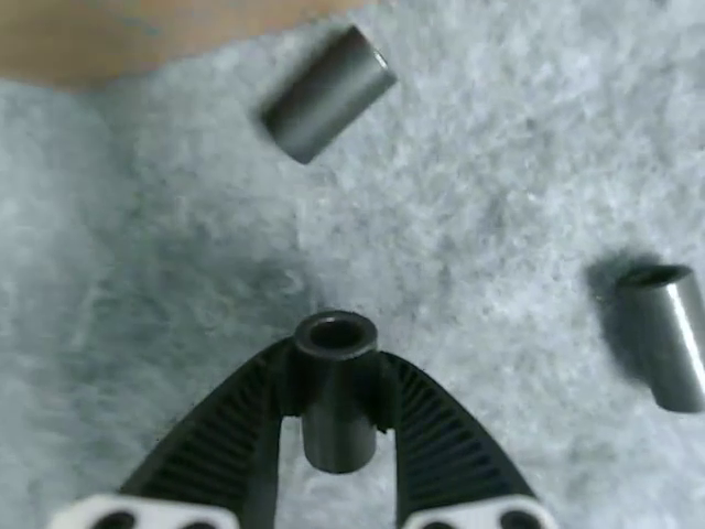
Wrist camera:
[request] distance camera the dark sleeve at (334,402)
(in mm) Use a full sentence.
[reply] The dark sleeve at (334,402) is at a depth of 111 mm.
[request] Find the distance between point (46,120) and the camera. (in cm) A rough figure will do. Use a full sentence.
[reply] The distance between the lens and point (46,120) is 16 cm.
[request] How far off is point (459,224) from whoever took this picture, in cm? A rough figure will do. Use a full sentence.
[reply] In this image, the depth of point (459,224) is roughly 14 cm.
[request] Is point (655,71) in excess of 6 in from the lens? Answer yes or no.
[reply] No
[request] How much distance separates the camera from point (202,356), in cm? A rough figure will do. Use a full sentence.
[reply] The distance from the camera to point (202,356) is 17 cm.
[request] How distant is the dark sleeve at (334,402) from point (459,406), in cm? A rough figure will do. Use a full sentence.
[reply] The direct distance between point (459,406) and the dark sleeve at (334,402) works out to 3 cm.
